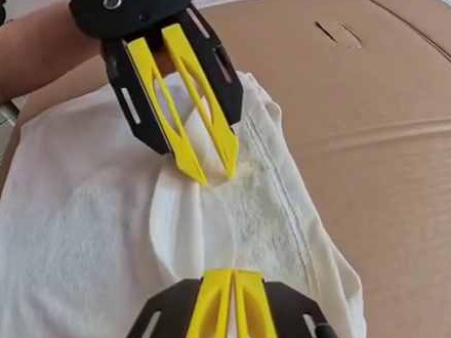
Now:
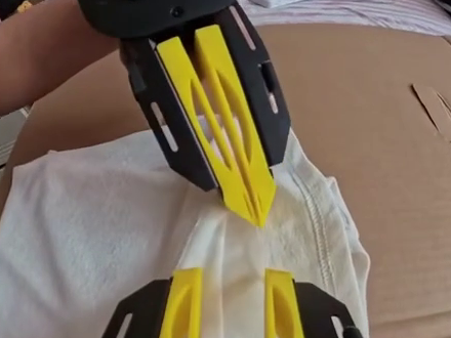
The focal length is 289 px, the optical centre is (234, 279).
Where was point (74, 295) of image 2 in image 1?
[74, 177]
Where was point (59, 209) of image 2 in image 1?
[61, 136]
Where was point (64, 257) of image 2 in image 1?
[65, 160]
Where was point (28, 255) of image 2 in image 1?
[37, 170]
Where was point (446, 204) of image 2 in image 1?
[344, 80]
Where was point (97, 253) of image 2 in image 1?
[91, 149]
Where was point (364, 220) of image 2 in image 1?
[277, 95]
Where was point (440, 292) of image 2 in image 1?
[344, 124]
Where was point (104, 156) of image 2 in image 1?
[91, 100]
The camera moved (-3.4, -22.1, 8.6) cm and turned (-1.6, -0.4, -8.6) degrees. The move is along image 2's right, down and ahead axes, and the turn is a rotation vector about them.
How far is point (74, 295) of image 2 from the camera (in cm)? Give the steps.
Match in image 1: (74, 177)
Lens distortion: too large to triangulate
Estimated depth ~ 30.2 cm
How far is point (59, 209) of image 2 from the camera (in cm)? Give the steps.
Match in image 1: (61, 136)
Lens distortion: too large to triangulate
Estimated depth ~ 34.3 cm
